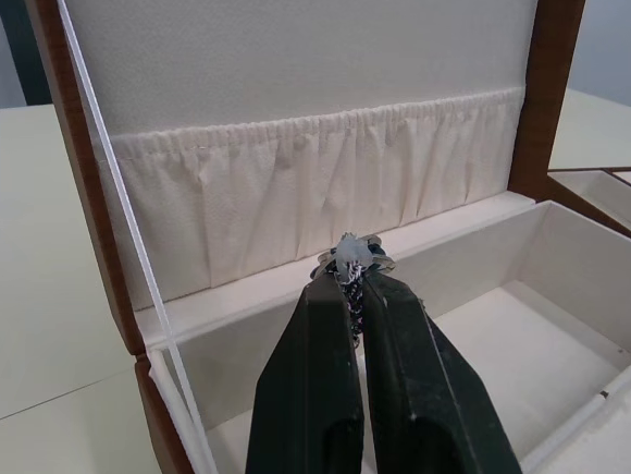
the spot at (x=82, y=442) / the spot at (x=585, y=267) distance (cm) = 25
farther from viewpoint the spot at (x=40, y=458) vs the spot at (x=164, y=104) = spot at (x=40, y=458)
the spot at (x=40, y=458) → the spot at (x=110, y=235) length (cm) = 10
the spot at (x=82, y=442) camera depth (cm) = 17
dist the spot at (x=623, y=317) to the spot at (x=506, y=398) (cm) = 8
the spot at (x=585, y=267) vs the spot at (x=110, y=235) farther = spot at (x=585, y=267)
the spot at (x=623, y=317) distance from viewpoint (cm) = 21
